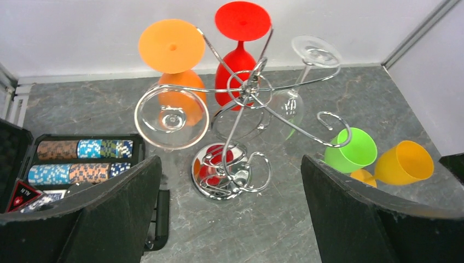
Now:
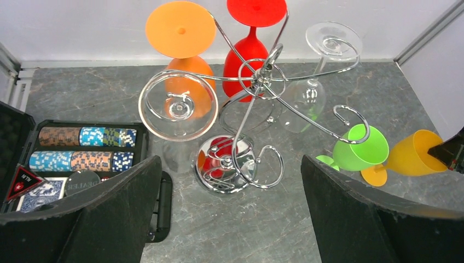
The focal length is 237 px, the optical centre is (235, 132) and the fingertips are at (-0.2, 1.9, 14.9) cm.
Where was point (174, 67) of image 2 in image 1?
[166, 81]
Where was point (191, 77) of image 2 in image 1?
[182, 91]
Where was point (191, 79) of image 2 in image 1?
[182, 93]
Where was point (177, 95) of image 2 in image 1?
[170, 108]
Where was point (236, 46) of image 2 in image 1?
[224, 59]
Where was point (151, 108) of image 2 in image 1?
[146, 121]
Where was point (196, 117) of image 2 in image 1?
[190, 125]
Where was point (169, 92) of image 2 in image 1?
[162, 106]
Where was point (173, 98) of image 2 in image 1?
[166, 111]
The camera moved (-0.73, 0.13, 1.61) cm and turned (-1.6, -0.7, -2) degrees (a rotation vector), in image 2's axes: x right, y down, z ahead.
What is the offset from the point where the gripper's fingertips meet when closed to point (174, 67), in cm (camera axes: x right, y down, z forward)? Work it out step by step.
In image 1: (166, 81)
Lens distortion: small
Without the rotation = (166, 81) rotated by (1.6, 0.7, 2) degrees = (171, 72)
Parallax in y = 72 − 67 = 5 px, too small to triangulate
Estimated depth ≈ 31.7 cm
Right of the camera = (x − centre x) × depth / focal length = (174 − 235) × 31.7 / 237 = -8.2 cm
Down from the camera = (y − centre y) × depth / focal length = (67 − 132) × 31.7 / 237 = -8.7 cm
From the fingertips = (right, down, depth) − fingertips = (-8.2, -8.7, 31.7) − (-0.2, 1.9, 14.9) = (-8.0, -10.6, 16.8) cm
Between the fingers? no
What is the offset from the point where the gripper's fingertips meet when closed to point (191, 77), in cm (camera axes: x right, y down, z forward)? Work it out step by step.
In image 1: (182, 91)
Lens distortion: small
Without the rotation = (182, 91) rotated by (1.6, 0.7, 2) degrees = (186, 82)
Parallax in x = 186 − 191 = -5 px, too small to triangulate
Estimated depth ≈ 22.9 cm
Right of the camera = (x − centre x) × depth / focal length = (191 − 235) × 22.9 / 237 = -4.3 cm
Down from the camera = (y − centre y) × depth / focal length = (77 − 132) × 22.9 / 237 = -5.3 cm
From the fingertips = (right, down, depth) − fingertips = (-4.3, -5.3, 22.9) − (-0.2, 1.9, 14.9) = (-4.1, -7.2, 8.0) cm
Between the fingers? no
